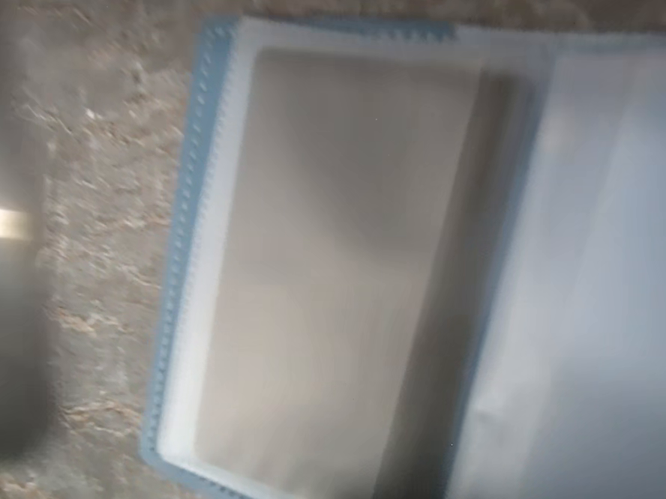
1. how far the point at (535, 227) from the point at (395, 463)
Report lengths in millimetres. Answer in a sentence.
A string stretched from the point at (535, 227) to the point at (395, 463) would measure 50 mm.
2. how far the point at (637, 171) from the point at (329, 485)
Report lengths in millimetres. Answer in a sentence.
A string stretched from the point at (637, 171) to the point at (329, 485) would measure 80 mm.
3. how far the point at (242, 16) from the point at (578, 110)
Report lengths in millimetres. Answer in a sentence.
A string stretched from the point at (242, 16) to the point at (578, 110) would measure 83 mm.
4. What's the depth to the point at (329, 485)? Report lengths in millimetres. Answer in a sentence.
The distance from the camera to the point at (329, 485) is 107 mm.
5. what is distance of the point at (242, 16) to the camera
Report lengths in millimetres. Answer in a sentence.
From the look of it, the point at (242, 16) is 132 mm from the camera.
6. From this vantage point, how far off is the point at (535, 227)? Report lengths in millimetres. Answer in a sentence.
The point at (535, 227) appears at a camera distance of 94 mm.
